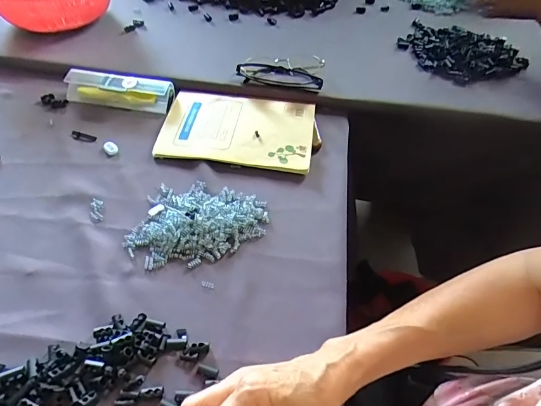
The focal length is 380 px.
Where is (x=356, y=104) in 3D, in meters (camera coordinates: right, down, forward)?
(0.130, -0.149, 0.573)

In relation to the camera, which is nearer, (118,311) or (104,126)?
(118,311)

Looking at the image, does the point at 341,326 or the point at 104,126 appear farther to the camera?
the point at 104,126

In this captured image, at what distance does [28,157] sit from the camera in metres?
0.503

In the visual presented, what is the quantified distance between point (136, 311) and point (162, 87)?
1.080 feet

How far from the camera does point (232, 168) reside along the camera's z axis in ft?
1.635

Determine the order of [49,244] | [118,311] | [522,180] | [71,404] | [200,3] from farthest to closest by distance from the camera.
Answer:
[200,3] > [522,180] > [49,244] > [118,311] > [71,404]

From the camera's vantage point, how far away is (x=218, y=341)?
0.359 metres

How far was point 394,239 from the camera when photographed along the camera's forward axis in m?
0.925

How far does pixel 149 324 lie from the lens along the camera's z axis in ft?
1.182

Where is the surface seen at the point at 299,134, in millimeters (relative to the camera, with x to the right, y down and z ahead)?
(39, -94, 523)

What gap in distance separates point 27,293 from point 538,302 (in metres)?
0.478

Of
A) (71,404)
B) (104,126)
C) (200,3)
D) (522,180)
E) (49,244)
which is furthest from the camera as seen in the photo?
(200,3)

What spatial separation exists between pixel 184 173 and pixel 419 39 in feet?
1.659

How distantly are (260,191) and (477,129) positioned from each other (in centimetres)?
33.8

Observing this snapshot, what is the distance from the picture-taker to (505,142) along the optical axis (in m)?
0.561

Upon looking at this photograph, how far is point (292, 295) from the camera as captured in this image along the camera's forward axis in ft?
1.290

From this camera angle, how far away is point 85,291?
0.387 m

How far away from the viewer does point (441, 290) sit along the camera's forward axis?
0.352 m

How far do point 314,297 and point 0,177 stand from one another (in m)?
0.417

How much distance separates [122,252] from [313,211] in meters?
0.224

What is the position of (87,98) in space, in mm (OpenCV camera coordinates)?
(-276, -158, 573)

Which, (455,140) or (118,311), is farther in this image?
(455,140)
